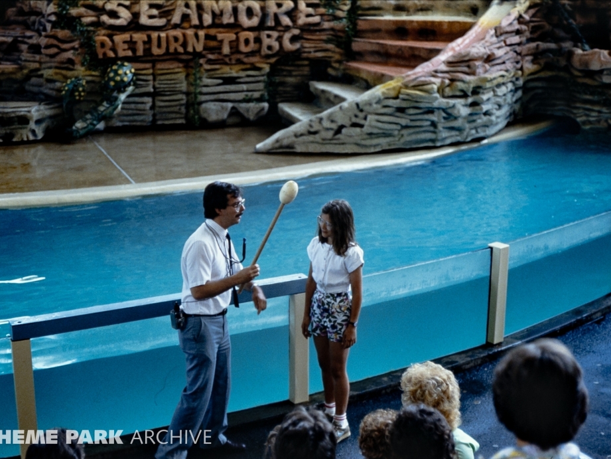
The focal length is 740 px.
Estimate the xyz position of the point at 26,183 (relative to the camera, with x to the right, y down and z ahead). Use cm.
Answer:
(-331, -54, 871)

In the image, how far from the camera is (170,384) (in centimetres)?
366

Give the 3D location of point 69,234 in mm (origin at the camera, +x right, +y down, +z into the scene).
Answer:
(-2393, 47, 7477)

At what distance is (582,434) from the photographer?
3.83 meters

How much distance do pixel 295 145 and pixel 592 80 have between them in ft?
16.3

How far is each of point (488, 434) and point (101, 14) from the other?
9.46 metres

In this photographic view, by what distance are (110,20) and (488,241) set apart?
6798 mm

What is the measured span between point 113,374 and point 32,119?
26.6 feet

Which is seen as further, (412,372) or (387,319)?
(387,319)

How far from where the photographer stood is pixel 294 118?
38.2 feet

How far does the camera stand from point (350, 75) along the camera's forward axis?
12489 millimetres

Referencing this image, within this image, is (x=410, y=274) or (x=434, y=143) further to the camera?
(x=434, y=143)

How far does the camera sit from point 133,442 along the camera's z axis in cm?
361

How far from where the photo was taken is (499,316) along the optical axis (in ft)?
15.9

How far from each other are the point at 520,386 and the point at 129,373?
2311mm

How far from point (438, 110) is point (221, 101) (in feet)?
12.1

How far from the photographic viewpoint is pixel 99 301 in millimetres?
6182

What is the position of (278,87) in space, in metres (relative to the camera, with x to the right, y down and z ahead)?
(-0.46, -2.45, 12.74)

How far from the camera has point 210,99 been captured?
12150 mm

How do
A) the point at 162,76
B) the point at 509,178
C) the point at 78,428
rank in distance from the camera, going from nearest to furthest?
1. the point at 78,428
2. the point at 509,178
3. the point at 162,76

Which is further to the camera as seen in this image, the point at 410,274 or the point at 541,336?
the point at 541,336

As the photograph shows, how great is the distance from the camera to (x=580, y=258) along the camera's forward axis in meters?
5.42

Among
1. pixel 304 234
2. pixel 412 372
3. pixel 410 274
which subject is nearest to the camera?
pixel 412 372
